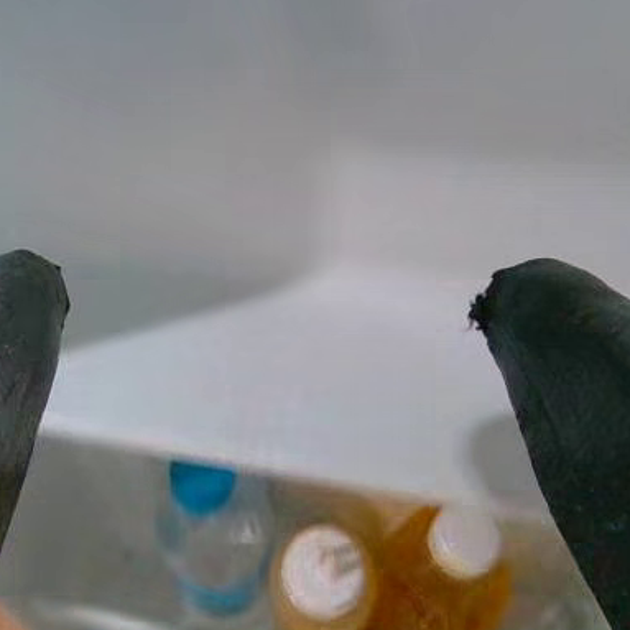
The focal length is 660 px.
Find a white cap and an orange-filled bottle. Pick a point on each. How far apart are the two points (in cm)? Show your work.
White cap: pixel (321, 566), depth ≈ 32.0 cm
Orange-filled bottle: pixel (443, 573), depth ≈ 30.6 cm
Offset in the image plane ≈ 5.5 cm
Depth offset = 32.0 - 30.6 = 1.4 cm
Straight-line distance = sqrt(offset in the image plane^2 + depth offset^2) = sqrt(5.5^2 + 1.4^2) = 5.7 cm
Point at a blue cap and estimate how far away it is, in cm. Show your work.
Position in the image: (201, 487)
Edges: (171, 486), (230, 495)
Span in pixels = sqrt((230 - 171)^2 + (495 - 486)^2) = 60 px
Physical span ≈ 2.8 cm
Distance from the camera = focal length * physical span / span in pixels = 660 * 2.8 / 60 = 30.8 cm
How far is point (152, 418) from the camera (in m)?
0.21
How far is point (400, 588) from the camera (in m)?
0.32
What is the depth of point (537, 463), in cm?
8.5
